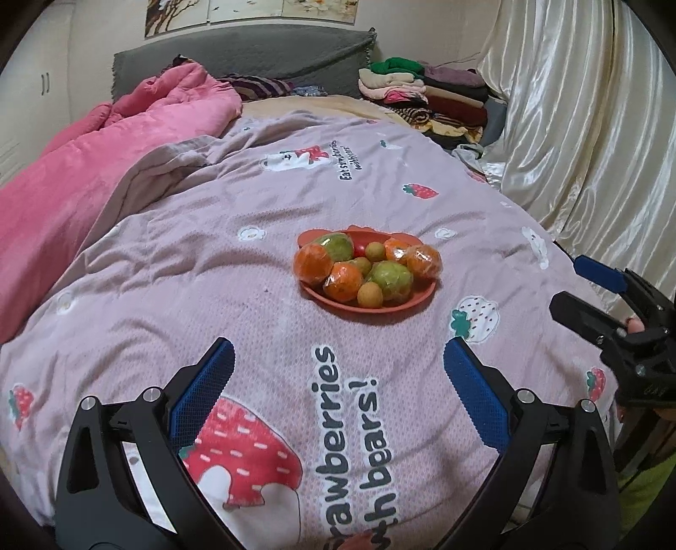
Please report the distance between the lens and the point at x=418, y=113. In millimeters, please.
Roughly 1382 millimeters from the viewpoint.
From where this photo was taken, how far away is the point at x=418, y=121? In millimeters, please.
About 1401 millimeters from the camera.
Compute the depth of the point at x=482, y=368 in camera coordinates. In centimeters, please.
8.1 centimeters, roughly.
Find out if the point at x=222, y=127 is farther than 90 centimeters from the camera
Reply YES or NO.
NO
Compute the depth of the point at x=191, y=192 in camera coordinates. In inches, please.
It's 14.4 inches away.
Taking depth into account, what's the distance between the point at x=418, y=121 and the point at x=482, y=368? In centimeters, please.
The distance is about 170.9 centimeters.
